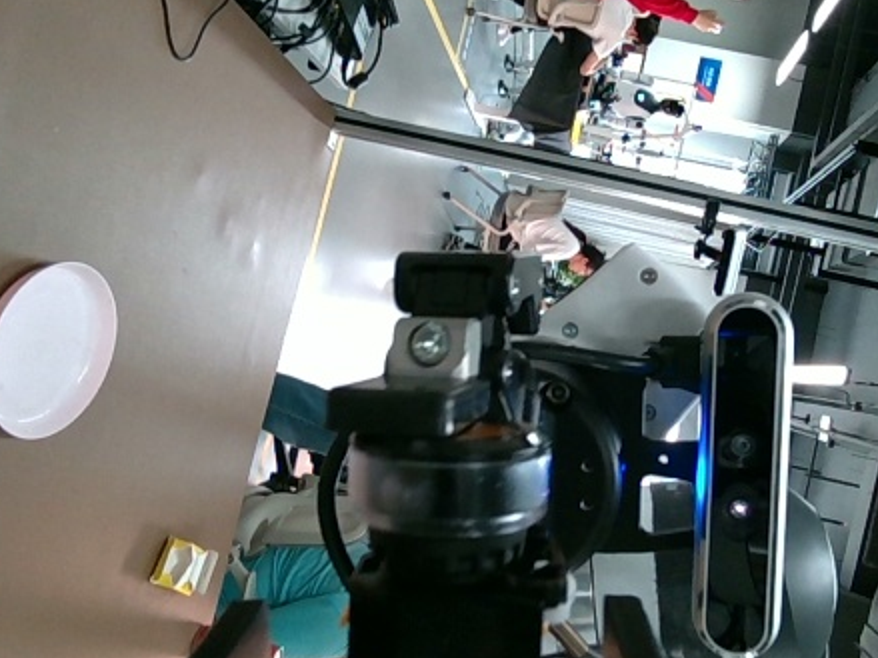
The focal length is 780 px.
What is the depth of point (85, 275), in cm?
84.3
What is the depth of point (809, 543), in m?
0.304
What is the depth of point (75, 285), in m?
0.835
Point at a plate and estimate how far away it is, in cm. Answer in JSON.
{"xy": [45, 355], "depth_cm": 81.5}
